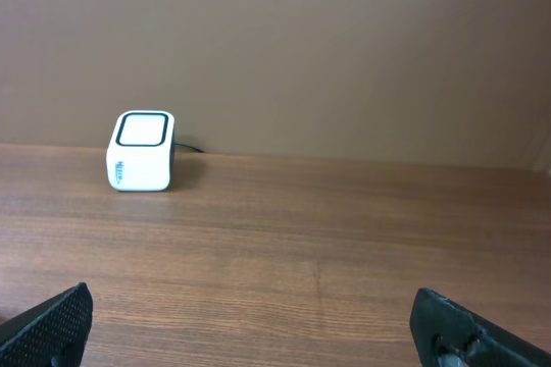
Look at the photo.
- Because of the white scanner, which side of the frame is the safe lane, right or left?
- right
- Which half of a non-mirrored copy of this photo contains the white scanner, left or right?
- left
